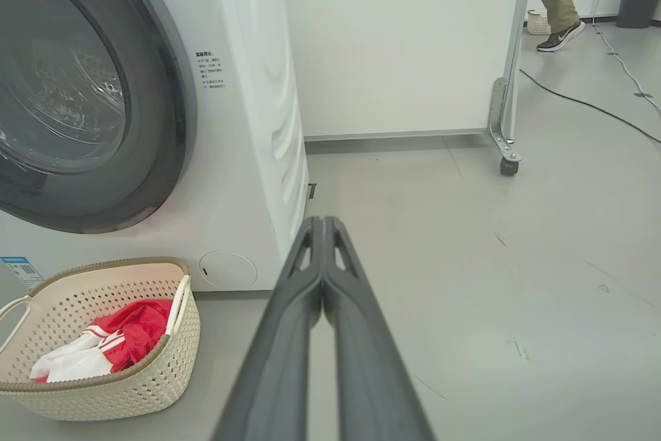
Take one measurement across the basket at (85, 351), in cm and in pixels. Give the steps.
True span ≈ 25.5 cm
Opposite edges: (77, 267), (93, 420)
Span in the image = √((93 - 77)² + (420 - 267)²) = 154 px
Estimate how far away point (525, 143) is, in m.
1.070
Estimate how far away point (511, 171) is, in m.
0.932
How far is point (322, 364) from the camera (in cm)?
55.4
